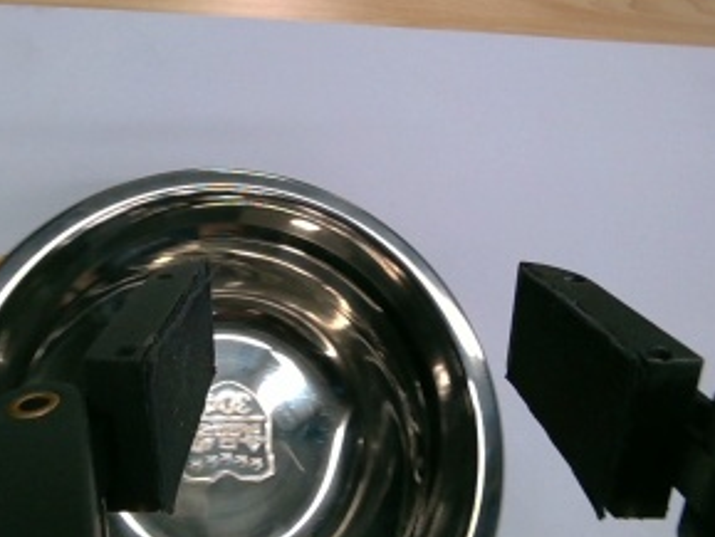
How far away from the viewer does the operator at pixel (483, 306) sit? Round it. There isn't an operator in this view.
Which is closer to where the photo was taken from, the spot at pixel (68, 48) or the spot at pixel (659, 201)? the spot at pixel (68, 48)
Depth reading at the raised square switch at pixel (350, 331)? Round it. The camera can't see the raised square switch from here.
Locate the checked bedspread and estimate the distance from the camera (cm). I don't see any checked bedspread in this image.
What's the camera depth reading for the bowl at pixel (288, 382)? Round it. 18 centimetres
